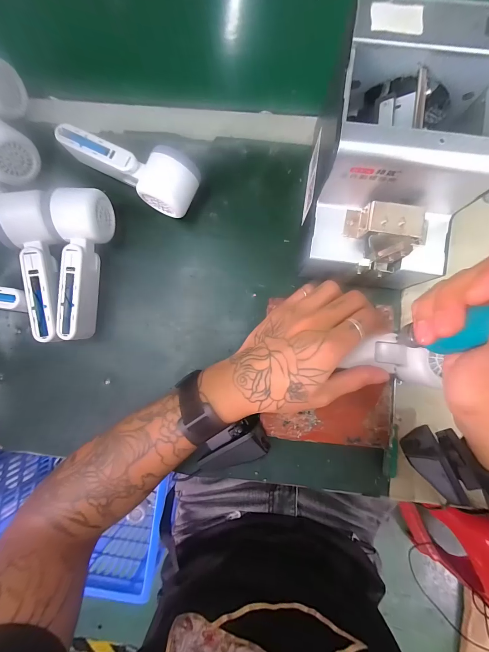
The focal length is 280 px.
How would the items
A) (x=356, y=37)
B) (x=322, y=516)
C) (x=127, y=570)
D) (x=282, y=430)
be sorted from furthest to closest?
(x=127, y=570)
(x=322, y=516)
(x=282, y=430)
(x=356, y=37)

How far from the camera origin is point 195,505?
44.2 centimetres

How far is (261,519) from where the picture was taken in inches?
15.86

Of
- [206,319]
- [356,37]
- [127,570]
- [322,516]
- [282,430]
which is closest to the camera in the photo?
[356,37]

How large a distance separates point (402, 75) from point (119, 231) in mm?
312

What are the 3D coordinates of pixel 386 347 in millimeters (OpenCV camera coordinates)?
(136, 21, 268)

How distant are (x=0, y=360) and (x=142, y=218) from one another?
9.34 inches

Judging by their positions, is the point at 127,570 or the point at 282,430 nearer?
the point at 282,430

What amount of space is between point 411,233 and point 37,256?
365 mm

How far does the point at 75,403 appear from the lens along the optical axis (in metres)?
0.34

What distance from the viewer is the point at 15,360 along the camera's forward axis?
33.2cm

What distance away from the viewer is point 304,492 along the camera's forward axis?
1.388ft

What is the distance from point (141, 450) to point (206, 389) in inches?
3.18

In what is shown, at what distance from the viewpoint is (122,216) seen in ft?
1.11

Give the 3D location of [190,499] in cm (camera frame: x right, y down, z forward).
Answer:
(-8.8, 28.4, 45.8)

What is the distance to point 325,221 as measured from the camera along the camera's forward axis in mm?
258

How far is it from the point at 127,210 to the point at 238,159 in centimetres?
14.7

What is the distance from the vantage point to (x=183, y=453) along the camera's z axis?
260 mm

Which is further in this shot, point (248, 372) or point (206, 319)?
point (206, 319)

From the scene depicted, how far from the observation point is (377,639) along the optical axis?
310 millimetres

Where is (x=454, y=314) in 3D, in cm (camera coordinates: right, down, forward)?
(12.2, -0.7, 16.3)

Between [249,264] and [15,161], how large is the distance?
284 millimetres

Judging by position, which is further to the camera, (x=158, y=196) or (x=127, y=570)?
(x=127, y=570)
